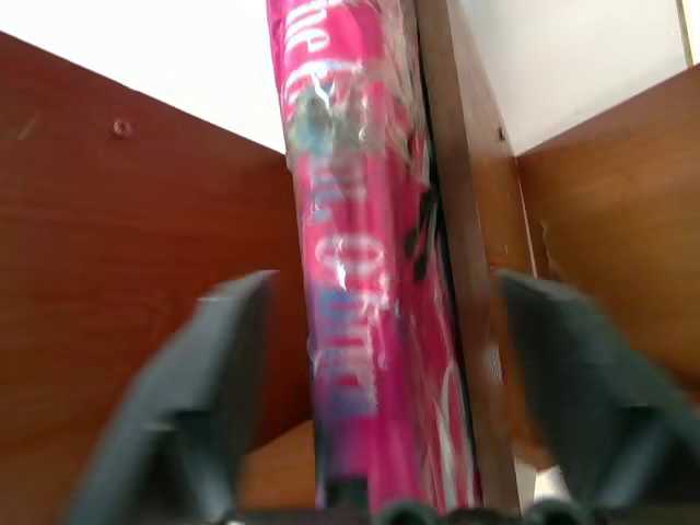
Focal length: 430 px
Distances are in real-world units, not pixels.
Distance of the spot at pixel 453,59 relative to the spot at pixel 504,247?
Answer:
7.8 centimeters
Determine whether the spot at pixel 453,59 is located at a distance greater than 11 centimeters from the camera. True or false?
Answer:
true
whats closer to the camera the spot at pixel 181,428 or the spot at pixel 330,235
Answer:
the spot at pixel 181,428
Compared to the spot at pixel 353,342, how much farther from the lens is the spot at pixel 504,247?
Answer:
9.5 centimeters
distance from camera to the spot at pixel 357,338?
Answer:
8.6 centimeters
How far off is the spot at pixel 441,405 from whoever took this picture?
Answer:
11.0 centimeters
Work out how far the spot at pixel 357,338 is from the spot at pixel 353,342.
Answer:
0.1 centimeters
